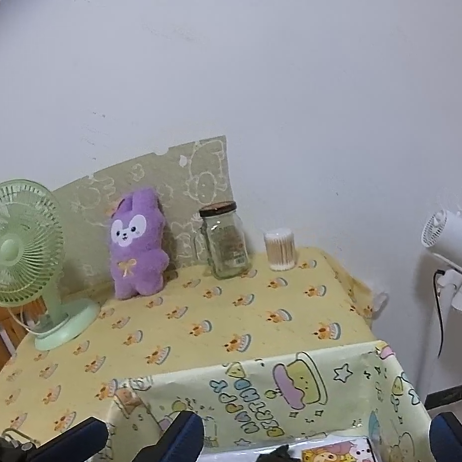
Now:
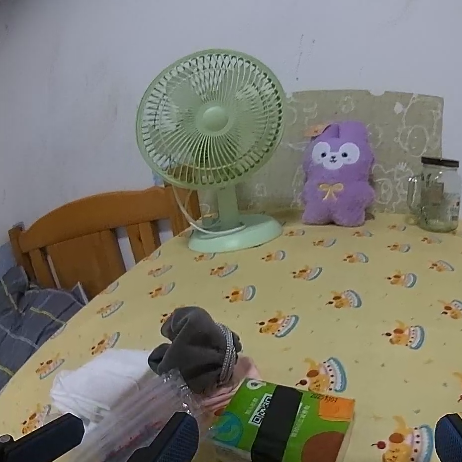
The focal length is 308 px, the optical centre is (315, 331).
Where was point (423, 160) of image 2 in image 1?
[200, 213]
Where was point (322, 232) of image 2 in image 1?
[125, 309]
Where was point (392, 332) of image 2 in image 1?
hidden
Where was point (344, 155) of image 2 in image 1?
[133, 229]
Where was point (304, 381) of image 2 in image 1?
out of view
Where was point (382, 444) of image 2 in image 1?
out of view
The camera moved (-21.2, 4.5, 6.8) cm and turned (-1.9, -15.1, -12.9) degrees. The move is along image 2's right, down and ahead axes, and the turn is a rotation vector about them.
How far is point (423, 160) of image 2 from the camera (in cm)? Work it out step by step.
Match in image 1: (200, 213)
Lens distortion: too large to triangulate
Depth: about 46.1 cm
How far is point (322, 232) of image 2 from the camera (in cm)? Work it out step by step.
Match in image 1: (125, 309)
Lens distortion: too large to triangulate
Depth: about 51.1 cm
